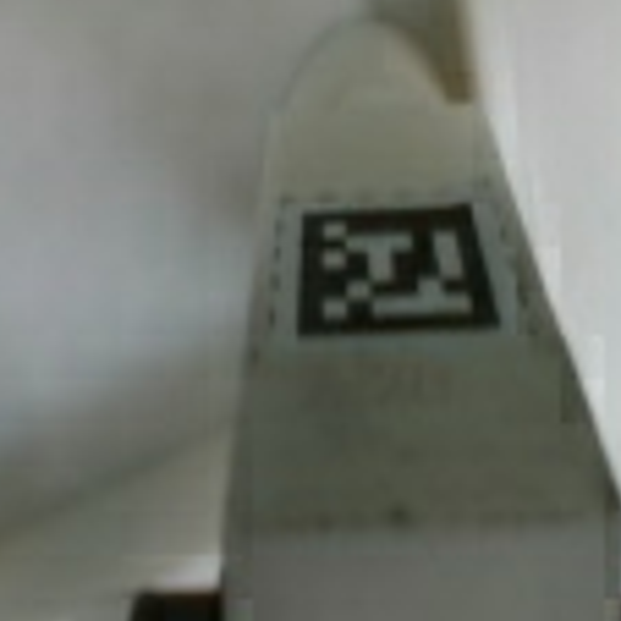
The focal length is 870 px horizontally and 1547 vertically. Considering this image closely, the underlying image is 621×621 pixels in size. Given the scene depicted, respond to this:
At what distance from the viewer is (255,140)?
15.2cm

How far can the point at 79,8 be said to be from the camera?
14.7 cm

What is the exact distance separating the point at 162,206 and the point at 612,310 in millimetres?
77

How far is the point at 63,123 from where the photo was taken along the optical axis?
0.152 meters

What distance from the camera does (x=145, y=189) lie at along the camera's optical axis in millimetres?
154

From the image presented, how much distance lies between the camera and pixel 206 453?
0.162 metres

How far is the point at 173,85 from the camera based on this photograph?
15.0cm

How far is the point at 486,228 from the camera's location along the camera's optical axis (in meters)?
0.089

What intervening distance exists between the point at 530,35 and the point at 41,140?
84 millimetres

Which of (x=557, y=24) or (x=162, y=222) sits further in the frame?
(x=162, y=222)

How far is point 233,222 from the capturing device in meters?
0.155

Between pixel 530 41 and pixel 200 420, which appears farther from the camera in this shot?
pixel 200 420

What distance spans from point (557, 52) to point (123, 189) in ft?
0.250

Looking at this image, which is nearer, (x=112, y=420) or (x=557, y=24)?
(x=557, y=24)

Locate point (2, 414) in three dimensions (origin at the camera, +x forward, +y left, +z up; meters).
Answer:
(0.164, 0.057, -0.011)

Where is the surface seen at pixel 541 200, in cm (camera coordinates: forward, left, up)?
(12.6, -3.4, 0.9)

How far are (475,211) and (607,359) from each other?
50 mm

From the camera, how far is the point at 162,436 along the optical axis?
0.541ft

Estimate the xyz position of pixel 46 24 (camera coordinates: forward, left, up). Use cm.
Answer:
(14.8, 4.5, 2.7)
